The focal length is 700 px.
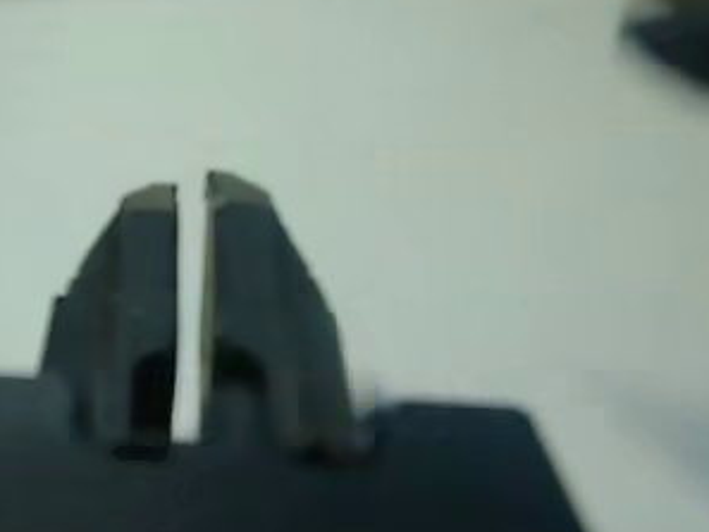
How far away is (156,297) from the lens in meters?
0.08

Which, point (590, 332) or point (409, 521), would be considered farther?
point (590, 332)

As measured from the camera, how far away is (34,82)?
0.40 metres

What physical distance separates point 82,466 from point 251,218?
4.9cm

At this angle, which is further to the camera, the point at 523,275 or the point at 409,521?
the point at 523,275

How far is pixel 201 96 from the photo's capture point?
422mm

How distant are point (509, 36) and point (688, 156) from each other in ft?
0.61

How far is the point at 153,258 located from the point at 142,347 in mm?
18

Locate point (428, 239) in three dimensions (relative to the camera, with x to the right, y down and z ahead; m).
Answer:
(0.033, -0.012, 0.340)

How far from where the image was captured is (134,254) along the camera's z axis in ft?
0.29

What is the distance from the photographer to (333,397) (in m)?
0.07

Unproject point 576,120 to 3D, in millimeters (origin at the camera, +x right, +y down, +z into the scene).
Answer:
(132, -89, 473)

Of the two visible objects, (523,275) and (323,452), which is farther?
(523,275)

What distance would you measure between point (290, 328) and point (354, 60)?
448 mm

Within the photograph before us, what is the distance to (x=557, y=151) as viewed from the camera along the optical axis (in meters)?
0.43

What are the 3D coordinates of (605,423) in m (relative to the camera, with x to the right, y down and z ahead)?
(0.084, 0.054, 0.270)

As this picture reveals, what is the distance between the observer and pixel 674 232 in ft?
1.26

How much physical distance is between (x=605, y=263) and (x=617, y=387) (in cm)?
8.1

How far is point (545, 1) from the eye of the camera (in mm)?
676

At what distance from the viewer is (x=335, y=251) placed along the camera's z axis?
1.050 ft

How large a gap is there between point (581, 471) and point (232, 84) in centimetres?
30.2
